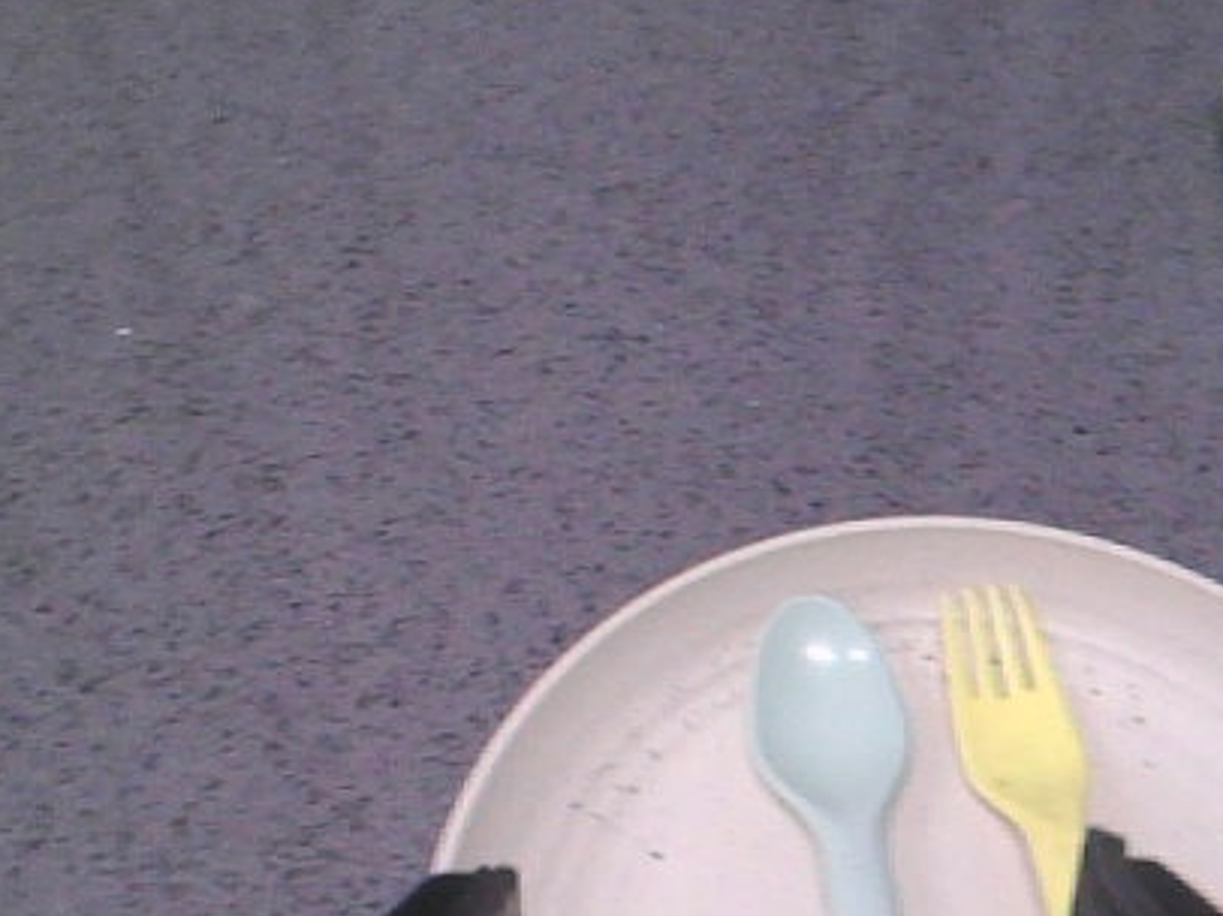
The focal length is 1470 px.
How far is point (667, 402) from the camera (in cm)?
38.2
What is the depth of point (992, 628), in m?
0.326
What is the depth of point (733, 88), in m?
0.472
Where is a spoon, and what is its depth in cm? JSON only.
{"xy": [826, 718], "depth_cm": 31.0}
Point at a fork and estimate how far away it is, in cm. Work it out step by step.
Pixel: (1019, 748)
Edges: (971, 782), (1081, 741)
Size in the image = √((1081 - 971)² + (782 - 741)²) = 117 px
Actual size ≈ 2.5 cm
Distance = focal length · actual size / size in the image = 1470 · 2.5 / 117 = 31.4 cm
